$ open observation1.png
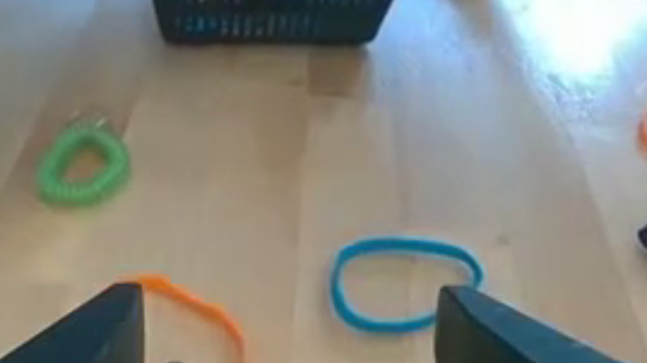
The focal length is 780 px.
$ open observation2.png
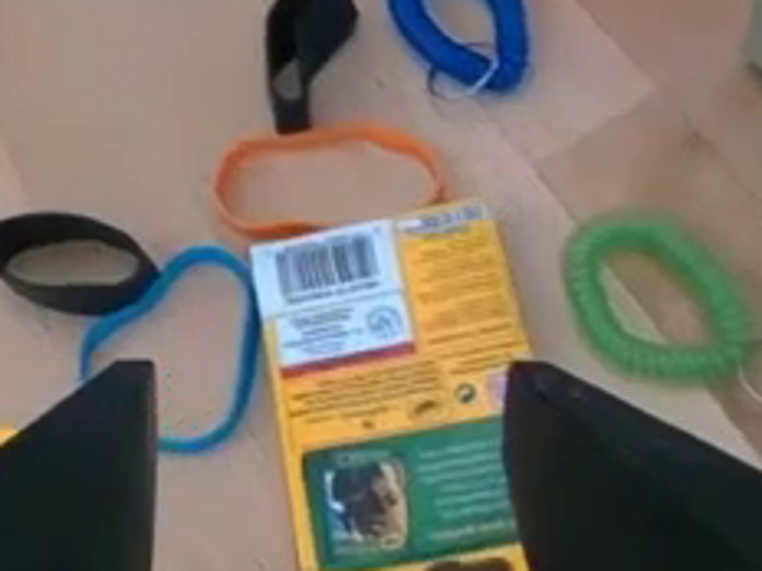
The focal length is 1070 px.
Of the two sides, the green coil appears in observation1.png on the left.
